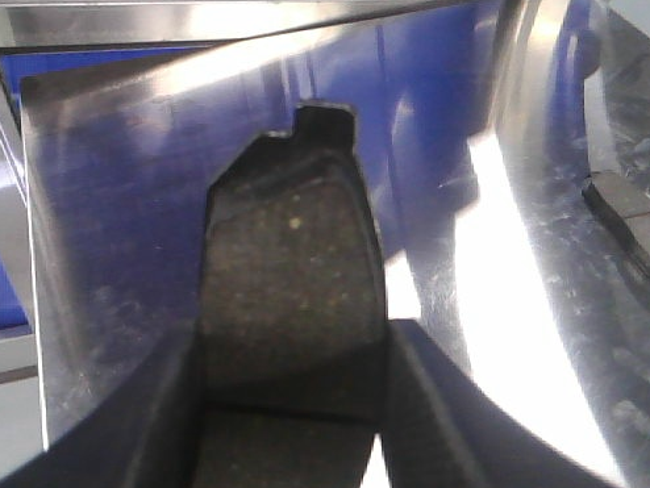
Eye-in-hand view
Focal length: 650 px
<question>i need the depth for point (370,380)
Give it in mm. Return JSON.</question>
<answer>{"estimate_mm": 118}</answer>
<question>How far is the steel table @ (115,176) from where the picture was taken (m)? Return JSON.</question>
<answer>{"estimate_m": 0.496}</answer>
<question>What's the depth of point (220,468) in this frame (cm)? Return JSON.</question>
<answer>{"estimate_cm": 12.0}</answer>
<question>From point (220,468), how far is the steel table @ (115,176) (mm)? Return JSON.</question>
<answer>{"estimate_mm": 413}</answer>
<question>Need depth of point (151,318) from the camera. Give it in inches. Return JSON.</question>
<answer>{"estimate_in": 16.2}</answer>
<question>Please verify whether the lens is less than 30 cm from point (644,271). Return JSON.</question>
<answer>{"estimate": false}</answer>
